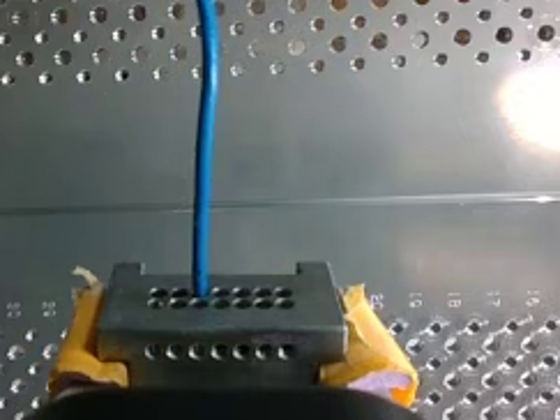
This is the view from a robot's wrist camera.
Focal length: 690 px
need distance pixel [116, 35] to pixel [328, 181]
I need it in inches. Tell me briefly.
Best guess: 5in.
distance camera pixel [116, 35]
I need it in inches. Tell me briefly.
Estimated at 14in.
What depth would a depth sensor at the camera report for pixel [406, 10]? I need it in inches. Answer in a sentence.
The depth is 14in.
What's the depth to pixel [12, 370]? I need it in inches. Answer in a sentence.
It's roughly 15in from the lens.
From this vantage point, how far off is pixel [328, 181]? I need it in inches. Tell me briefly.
Roughly 14in.
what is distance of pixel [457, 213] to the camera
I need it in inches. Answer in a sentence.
I'd say 15in.
